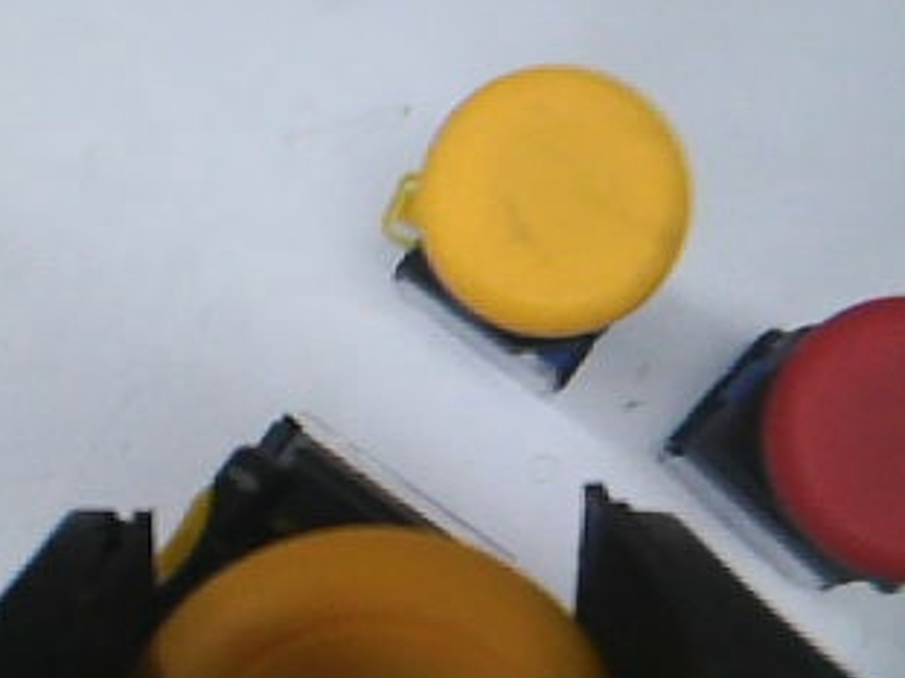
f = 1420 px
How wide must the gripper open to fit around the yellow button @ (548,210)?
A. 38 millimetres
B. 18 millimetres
A
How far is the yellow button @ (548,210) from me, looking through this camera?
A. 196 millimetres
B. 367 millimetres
A
